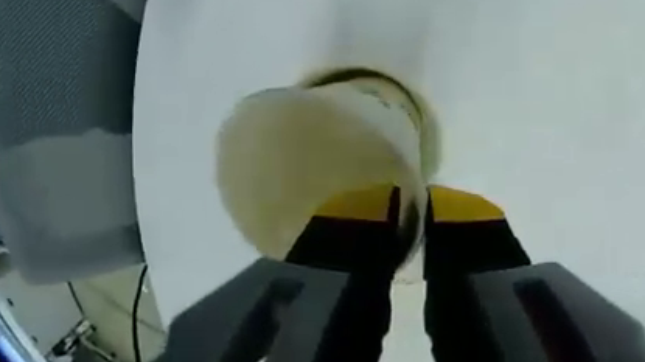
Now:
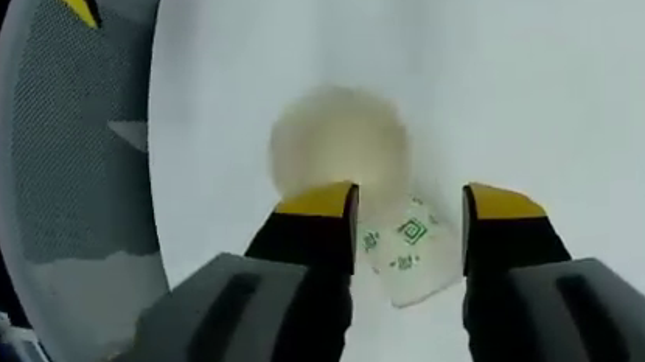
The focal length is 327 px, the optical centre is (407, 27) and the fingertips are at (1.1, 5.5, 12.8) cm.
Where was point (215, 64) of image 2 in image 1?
out of view
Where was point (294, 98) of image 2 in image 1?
[305, 22]
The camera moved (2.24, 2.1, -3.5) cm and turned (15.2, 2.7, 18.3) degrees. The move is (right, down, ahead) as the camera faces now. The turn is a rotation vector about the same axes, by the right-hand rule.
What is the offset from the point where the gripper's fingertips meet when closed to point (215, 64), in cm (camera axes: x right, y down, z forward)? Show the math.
In image 1: out of view, so can't triangulate
Estimated depth ≈ 26.8 cm
Right of the camera ≈ -18.1 cm
Down from the camera ≈ 3.5 cm
From the fingertips = (right, down, depth) - fingertips = (-18.1, 3.5, 26.8) - (1.1, 5.5, 12.8) = (-19.2, -2.0, 14.0) cm
Is that point where the fingertips would close? no
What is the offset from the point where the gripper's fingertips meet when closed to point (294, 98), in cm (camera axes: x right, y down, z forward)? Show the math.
In image 1: (305, 22)
Lens distortion: too large to triangulate
Estimated depth ≈ 26.4 cm
Right of the camera ≈ -9.7 cm
Down from the camera ≈ 6.1 cm
From the fingertips = (right, down, depth) - fingertips = (-9.7, 6.1, 26.4) - (1.1, 5.5, 12.8) = (-10.8, 0.6, 13.6) cm
Is that point where the fingertips would close? no
